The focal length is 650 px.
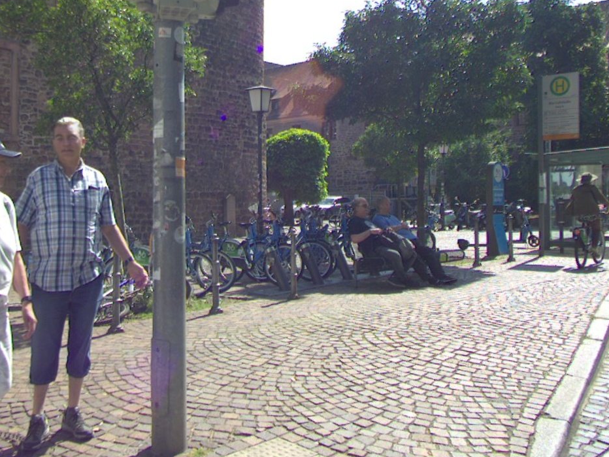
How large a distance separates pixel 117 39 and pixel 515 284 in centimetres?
634

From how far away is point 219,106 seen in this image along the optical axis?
21073 millimetres

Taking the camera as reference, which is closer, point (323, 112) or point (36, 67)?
point (36, 67)

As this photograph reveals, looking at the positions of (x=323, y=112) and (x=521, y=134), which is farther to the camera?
(x=521, y=134)

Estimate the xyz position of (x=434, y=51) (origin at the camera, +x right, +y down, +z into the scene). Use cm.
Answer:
(250, -334, 1327)

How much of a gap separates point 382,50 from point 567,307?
7.49m

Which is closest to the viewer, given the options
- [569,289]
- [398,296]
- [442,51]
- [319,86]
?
[398,296]

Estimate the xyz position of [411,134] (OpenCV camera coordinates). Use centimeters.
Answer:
(212, -188, 1387)

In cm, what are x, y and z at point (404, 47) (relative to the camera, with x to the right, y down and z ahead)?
(197, -355, 1364)

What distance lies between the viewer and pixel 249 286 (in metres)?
10.0

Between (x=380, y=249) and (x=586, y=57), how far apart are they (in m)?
31.4

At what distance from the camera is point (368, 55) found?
12918 mm

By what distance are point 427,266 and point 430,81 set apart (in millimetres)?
4636

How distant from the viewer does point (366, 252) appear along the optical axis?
1001 centimetres

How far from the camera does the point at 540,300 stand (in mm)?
8465

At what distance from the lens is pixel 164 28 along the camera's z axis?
136 inches

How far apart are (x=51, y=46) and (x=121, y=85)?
108 cm

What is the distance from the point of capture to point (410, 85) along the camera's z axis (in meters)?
12.7

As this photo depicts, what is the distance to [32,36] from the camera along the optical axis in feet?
24.1

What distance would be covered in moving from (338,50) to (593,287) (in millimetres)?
6925

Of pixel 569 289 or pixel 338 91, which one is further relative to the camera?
pixel 338 91

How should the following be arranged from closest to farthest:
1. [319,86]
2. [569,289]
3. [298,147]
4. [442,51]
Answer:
[569,289] → [442,51] → [319,86] → [298,147]

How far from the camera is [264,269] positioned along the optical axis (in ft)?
33.6
